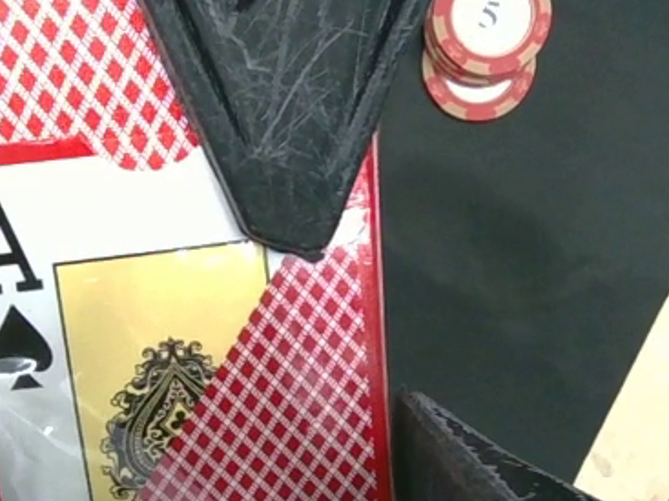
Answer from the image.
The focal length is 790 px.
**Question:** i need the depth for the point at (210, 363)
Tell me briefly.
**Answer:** The point at (210, 363) lies at roughly 11 cm from the camera.

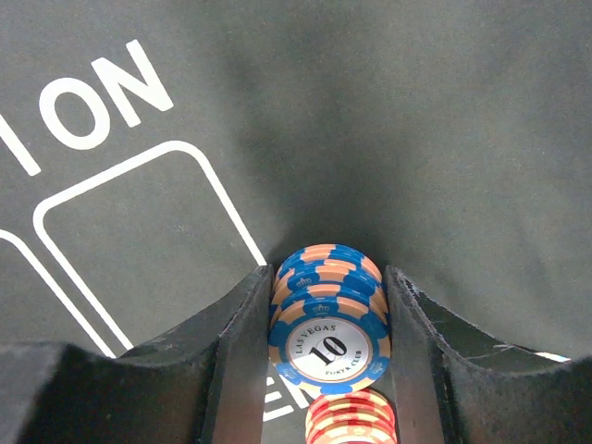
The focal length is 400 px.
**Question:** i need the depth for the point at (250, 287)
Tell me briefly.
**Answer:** The point at (250, 287) lies at roughly 12 cm from the camera.

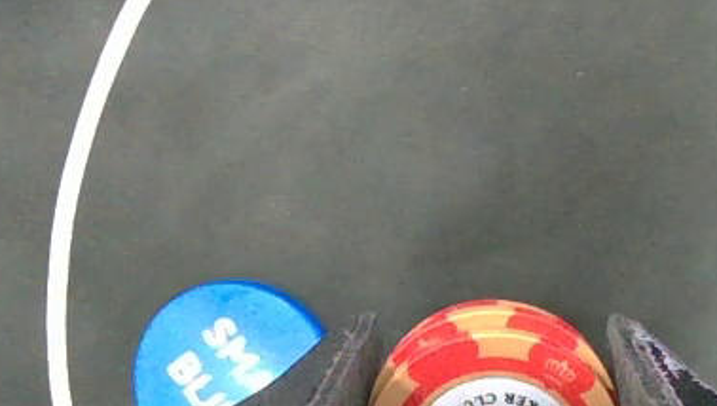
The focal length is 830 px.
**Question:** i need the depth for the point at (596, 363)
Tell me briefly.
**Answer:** The point at (596, 363) lies at roughly 13 cm from the camera.

